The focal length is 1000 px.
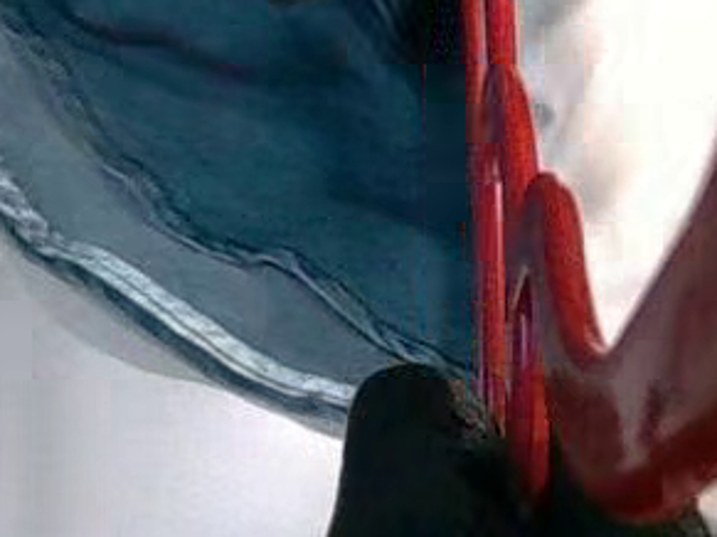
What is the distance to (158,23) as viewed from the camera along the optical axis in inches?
12.54

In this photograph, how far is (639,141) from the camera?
299mm

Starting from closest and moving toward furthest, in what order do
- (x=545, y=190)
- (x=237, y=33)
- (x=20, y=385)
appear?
(x=545, y=190)
(x=20, y=385)
(x=237, y=33)

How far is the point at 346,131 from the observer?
33.1 centimetres

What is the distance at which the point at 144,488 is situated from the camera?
265mm

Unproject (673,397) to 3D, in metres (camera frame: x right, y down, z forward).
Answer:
(0.020, 0.008, 0.061)

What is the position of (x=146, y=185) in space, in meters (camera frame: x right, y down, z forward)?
(-0.062, -0.024, 0.301)

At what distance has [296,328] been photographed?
291 mm

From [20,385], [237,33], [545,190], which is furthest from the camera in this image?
[237,33]

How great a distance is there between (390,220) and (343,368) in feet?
0.174

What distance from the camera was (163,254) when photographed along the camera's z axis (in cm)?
28.8

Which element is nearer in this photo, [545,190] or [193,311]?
[545,190]

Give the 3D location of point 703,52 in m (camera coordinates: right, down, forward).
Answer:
(0.107, -0.067, 0.308)

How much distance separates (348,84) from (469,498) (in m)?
0.274

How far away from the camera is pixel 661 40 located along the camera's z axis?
30.4cm

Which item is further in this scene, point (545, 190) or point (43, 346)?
point (43, 346)

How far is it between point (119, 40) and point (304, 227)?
0.267ft

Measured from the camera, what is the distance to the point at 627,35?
0.302 meters

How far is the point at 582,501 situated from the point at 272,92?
274 millimetres

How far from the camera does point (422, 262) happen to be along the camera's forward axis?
1.016 feet

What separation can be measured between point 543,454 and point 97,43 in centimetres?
27.3

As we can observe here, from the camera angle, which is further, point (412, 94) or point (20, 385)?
point (412, 94)
